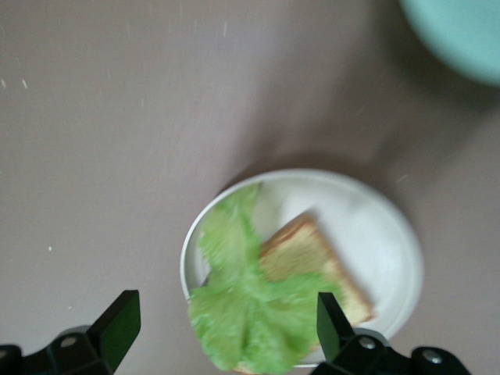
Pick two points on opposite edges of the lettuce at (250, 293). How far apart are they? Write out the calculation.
True size ≈ 12.0 cm
Endpoints: (202, 231), (301, 358)
Apparent size = √((301 − 202)² + (358 − 231)²) = 161 px
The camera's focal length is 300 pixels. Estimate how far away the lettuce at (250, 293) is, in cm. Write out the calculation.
Depth = focal length × true size / apparent size = 300 × 12.0 / 161 = 22.4 cm
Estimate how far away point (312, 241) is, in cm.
24.6
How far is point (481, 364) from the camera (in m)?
0.30
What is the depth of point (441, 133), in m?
0.23
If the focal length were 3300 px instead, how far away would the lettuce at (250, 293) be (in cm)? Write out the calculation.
Depth = focal length × true size / apparent size = 3300 × 12.0 / 161 = 246.0 cm
